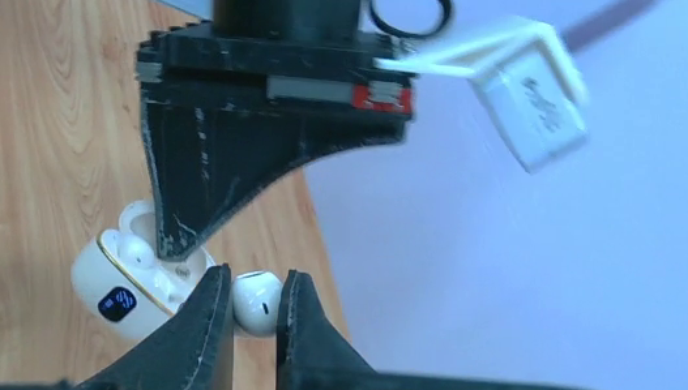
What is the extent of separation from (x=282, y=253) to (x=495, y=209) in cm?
24.0

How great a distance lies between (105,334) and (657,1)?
22.25 inches

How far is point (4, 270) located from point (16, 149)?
112mm

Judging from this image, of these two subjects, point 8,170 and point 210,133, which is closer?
point 210,133

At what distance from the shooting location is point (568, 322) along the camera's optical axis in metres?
0.545

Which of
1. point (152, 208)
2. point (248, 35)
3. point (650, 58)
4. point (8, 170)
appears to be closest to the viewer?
point (248, 35)

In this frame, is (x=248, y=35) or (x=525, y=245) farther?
(x=525, y=245)

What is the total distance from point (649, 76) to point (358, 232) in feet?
1.109

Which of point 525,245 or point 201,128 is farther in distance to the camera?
point 525,245

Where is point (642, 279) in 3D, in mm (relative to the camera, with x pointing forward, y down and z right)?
(516, 74, 256)

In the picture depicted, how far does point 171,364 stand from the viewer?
8.1 centimetres

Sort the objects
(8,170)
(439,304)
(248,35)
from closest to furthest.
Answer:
(248,35) → (8,170) → (439,304)

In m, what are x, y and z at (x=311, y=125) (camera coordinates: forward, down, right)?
(0.212, -0.026, -0.013)

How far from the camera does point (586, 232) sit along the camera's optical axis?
0.548 m

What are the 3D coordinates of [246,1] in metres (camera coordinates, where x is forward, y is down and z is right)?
(0.189, -0.065, -0.034)

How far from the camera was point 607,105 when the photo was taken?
55.3 centimetres

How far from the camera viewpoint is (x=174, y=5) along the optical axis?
29.43 inches

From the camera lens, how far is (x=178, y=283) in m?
0.242

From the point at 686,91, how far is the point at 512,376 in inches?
11.73

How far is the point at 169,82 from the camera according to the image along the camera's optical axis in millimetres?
201

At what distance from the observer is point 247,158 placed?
22.2cm

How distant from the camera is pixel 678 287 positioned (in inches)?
19.69

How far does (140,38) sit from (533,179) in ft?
1.501
